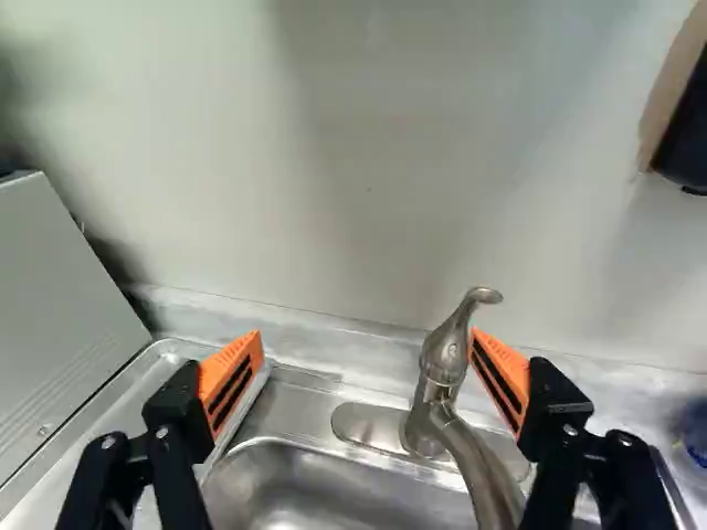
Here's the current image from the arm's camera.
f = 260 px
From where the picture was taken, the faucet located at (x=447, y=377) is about 25 centimeters away.
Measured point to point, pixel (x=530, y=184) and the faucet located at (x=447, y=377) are 20 centimeters apart.
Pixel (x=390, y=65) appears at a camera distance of 22 centimeters.
